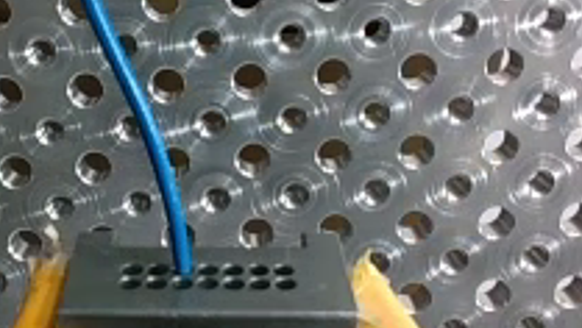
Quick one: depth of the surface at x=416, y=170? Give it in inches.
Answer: About 8.4 inches.
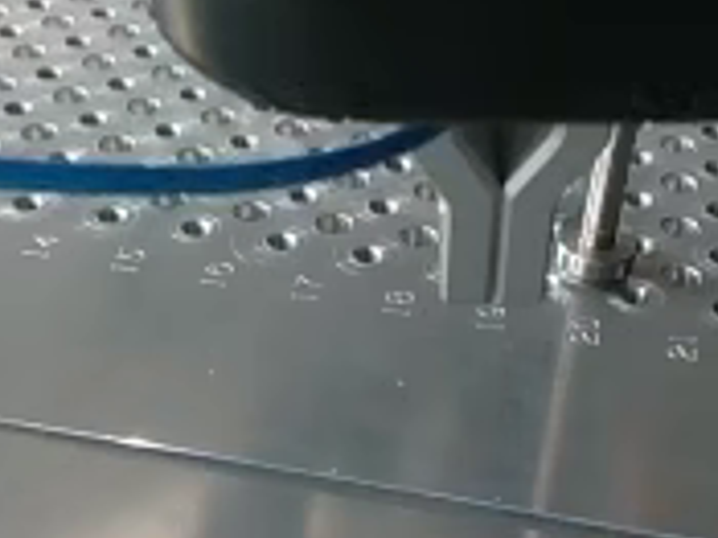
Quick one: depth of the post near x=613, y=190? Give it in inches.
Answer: About 10.4 inches.
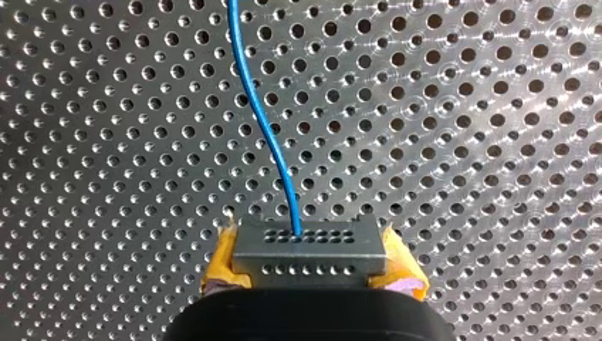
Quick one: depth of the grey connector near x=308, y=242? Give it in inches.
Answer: About 4.8 inches.
